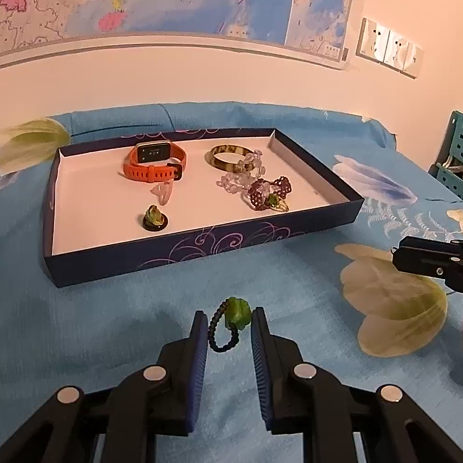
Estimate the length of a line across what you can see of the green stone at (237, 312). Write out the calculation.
Physical size ≈ 1.4 cm
Opposite edges: (236, 328), (239, 298)
Size in pixels = √((239 - 236)² + (328 - 298)²) = 30 px
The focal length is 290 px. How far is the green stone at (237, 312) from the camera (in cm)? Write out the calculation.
Distance = focal length · physical size / size in pixels = 290 · 1.4 / 30 = 13.5 cm
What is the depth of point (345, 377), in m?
0.16
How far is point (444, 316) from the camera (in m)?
0.21
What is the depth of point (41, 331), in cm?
15.4
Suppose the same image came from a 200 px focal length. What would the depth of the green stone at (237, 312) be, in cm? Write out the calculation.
Distance = focal length · physical size / size in pixels = 200 · 1.4 / 30 = 9.3 cm
